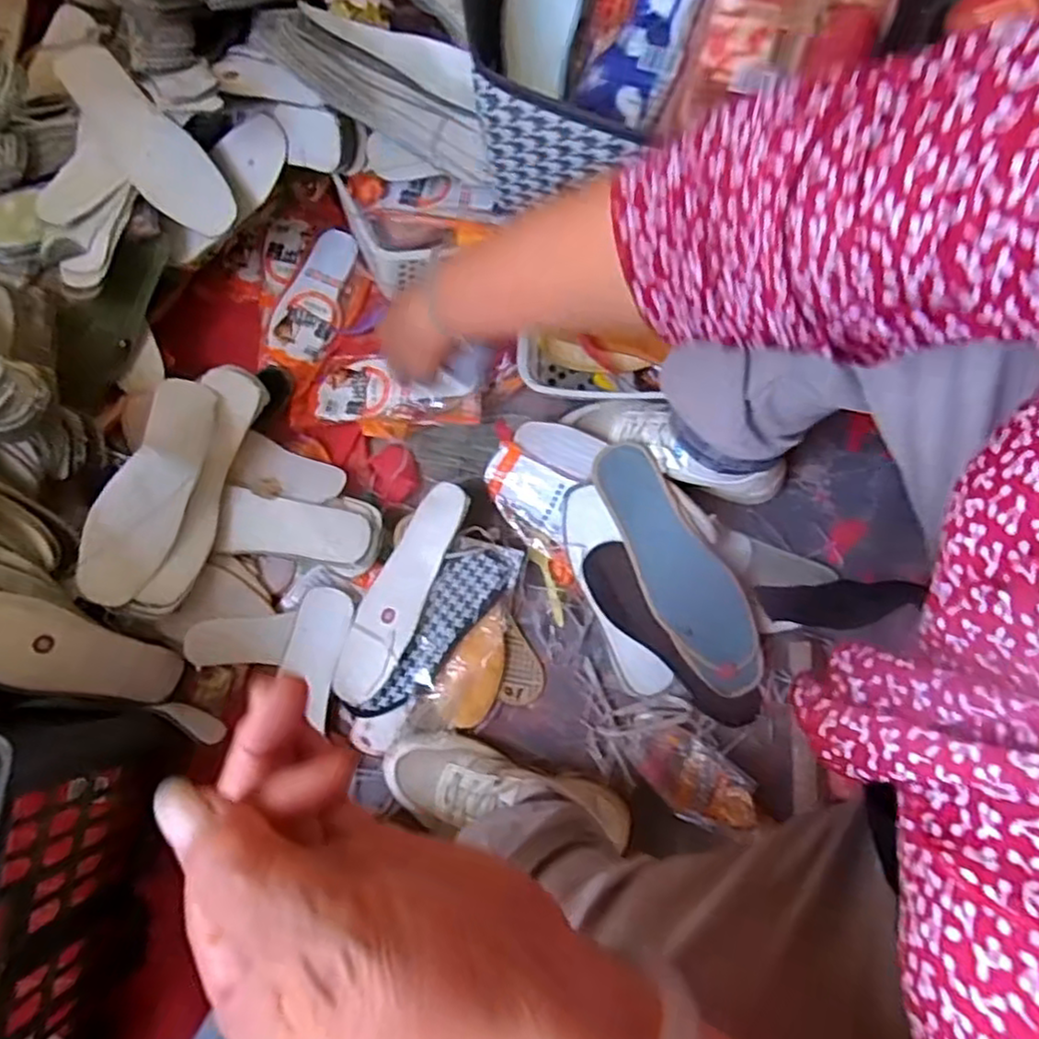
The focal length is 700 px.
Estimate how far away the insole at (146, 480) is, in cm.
63.5
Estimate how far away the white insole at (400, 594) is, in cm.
70.7
